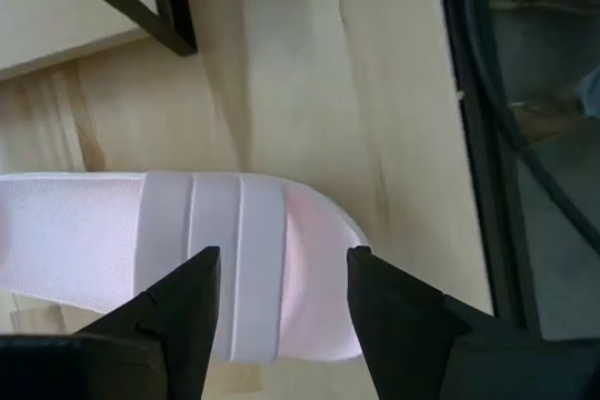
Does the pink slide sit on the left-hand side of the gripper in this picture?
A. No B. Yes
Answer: B.
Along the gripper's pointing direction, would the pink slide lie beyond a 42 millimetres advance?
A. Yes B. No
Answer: A.
